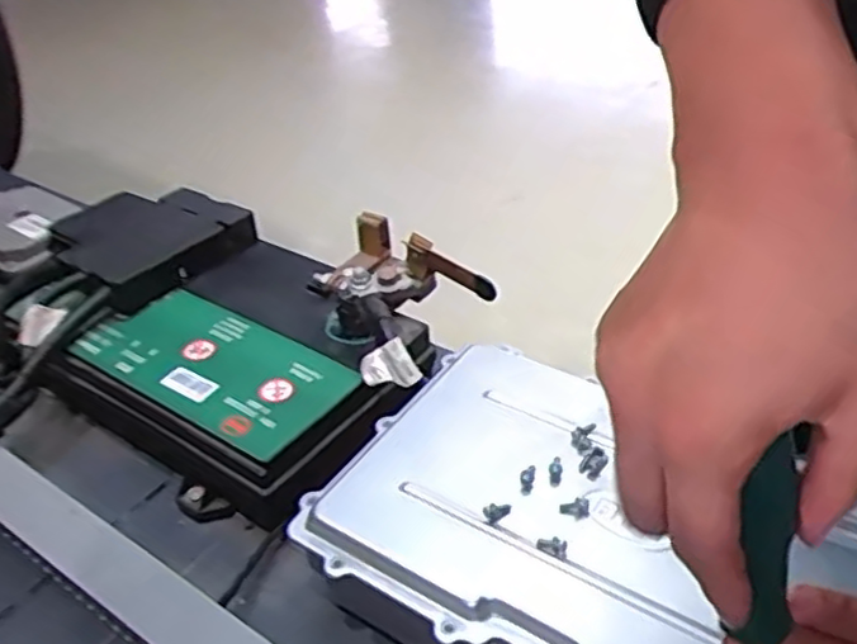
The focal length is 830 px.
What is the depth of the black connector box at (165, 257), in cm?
73.1
